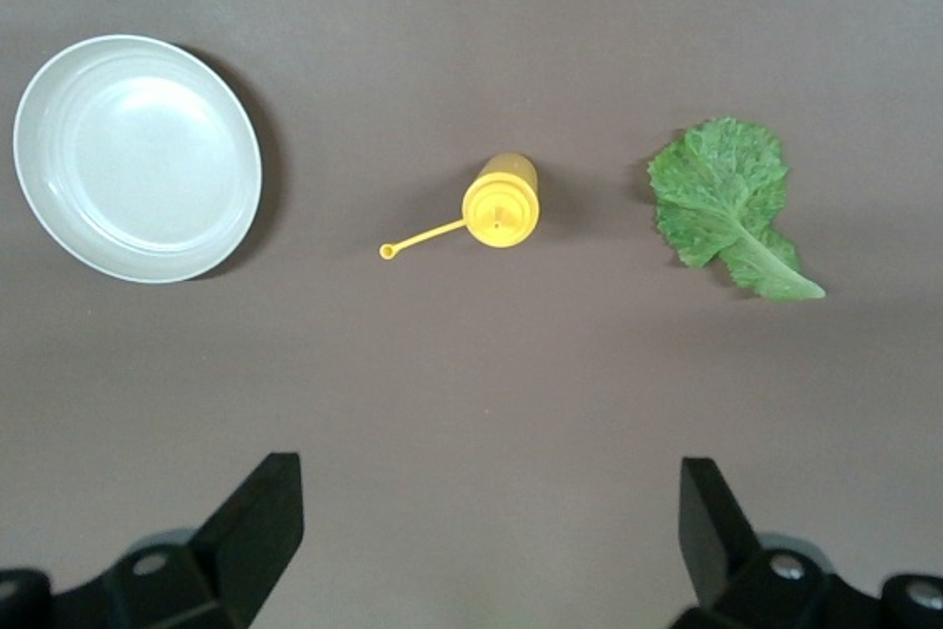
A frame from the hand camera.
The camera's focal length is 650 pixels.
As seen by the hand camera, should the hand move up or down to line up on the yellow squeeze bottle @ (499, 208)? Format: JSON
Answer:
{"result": "up"}
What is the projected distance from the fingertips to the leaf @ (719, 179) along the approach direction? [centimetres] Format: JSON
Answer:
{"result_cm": 36.5}
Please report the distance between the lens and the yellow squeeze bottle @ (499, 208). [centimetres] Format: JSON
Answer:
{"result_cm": 39.1}
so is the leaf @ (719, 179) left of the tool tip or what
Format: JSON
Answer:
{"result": false}
